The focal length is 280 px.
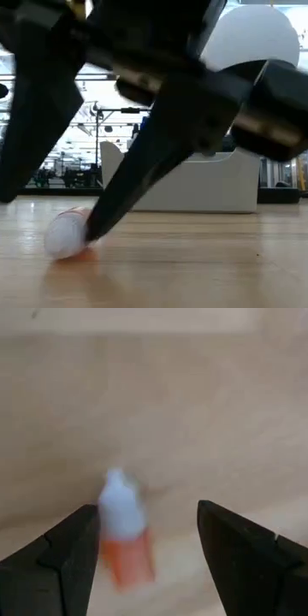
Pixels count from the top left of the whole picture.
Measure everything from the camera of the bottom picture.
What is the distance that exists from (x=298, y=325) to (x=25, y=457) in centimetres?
15.5

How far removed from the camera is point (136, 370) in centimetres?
11.5

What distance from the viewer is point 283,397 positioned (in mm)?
157

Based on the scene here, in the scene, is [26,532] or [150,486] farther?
[150,486]

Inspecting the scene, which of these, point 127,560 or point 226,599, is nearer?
point 226,599

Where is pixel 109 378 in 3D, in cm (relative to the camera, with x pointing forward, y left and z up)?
(11.0, 1.8, 3.3)

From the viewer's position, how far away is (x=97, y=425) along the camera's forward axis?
109 mm

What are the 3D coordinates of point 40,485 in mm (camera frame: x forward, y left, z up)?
(101, 43, -9)

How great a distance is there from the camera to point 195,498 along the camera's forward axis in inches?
5.37

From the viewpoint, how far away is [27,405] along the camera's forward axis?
9.6 centimetres

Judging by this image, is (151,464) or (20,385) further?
(151,464)

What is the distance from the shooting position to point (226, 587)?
0.278 ft

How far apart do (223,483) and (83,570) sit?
89 mm

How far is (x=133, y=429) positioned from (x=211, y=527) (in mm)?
51

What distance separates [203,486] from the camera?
0.452 ft

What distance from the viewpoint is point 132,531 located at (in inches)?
4.61

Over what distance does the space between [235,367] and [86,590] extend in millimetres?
118

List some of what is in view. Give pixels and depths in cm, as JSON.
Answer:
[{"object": "fallen bottle", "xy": [123, 532], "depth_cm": 11.5}]
